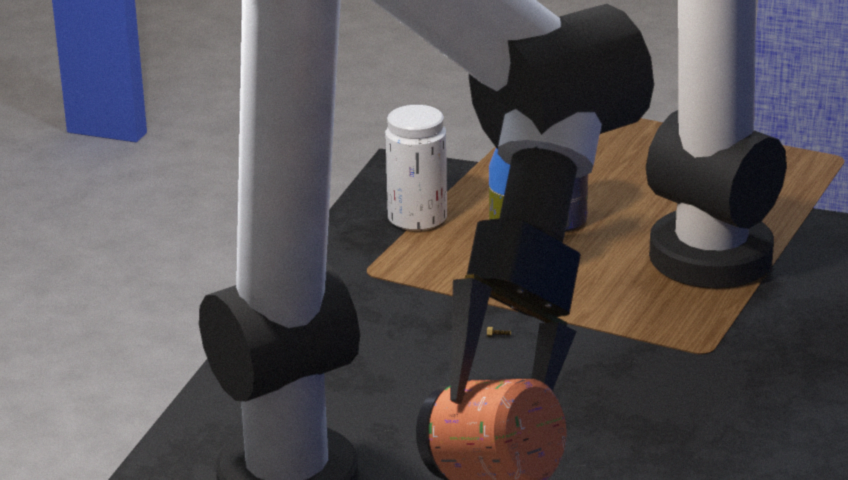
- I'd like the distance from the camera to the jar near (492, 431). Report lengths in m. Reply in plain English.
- It's about 1.48 m away.
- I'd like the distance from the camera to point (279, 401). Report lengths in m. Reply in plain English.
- It's about 1.82 m away.
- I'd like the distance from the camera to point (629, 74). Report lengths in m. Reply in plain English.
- It's about 1.60 m away.
